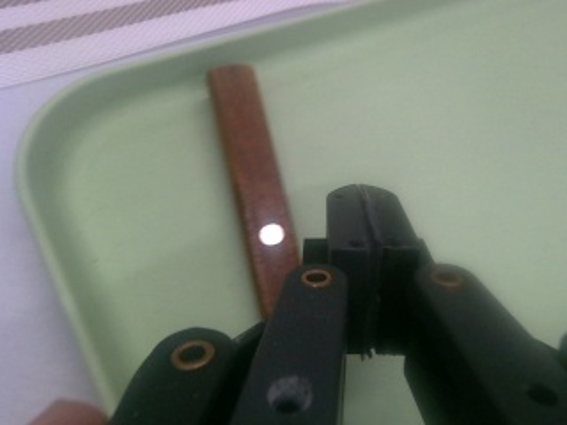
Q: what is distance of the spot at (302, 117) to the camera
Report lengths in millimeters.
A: Roughly 137 millimeters.
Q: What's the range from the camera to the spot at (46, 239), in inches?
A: Roughly 3.8 inches.
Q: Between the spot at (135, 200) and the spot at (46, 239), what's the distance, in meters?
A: Roughly 0.026 meters.
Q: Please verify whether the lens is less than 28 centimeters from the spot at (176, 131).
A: Yes.
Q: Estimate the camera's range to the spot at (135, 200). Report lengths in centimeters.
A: Roughly 11.6 centimeters.
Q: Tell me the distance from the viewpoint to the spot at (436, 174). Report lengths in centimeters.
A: Roughly 13.3 centimeters.
